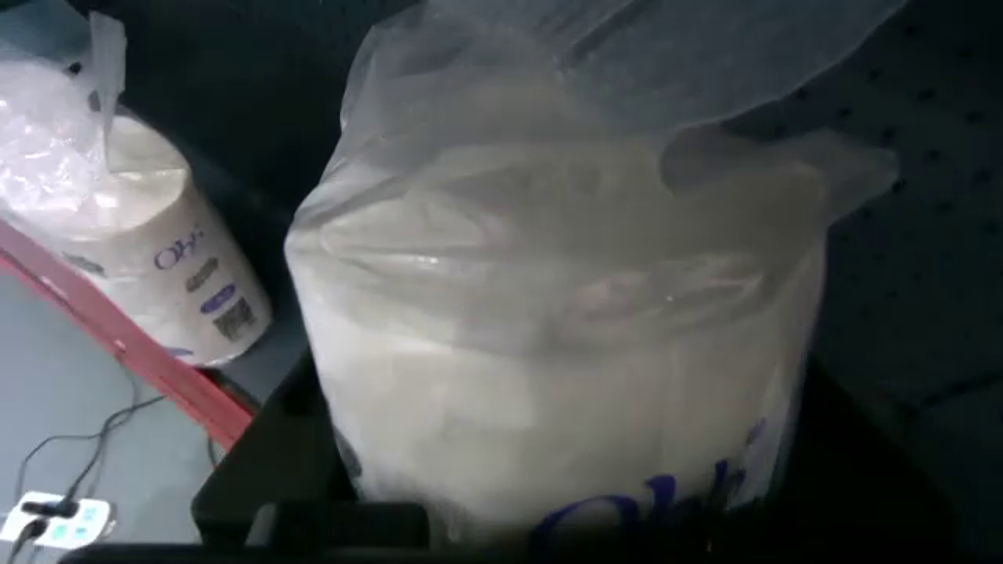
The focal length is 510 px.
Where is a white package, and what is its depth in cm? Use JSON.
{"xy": [102, 198], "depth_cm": 23.1}
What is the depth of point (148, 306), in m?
0.289
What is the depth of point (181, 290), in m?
0.289
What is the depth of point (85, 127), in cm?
24.3
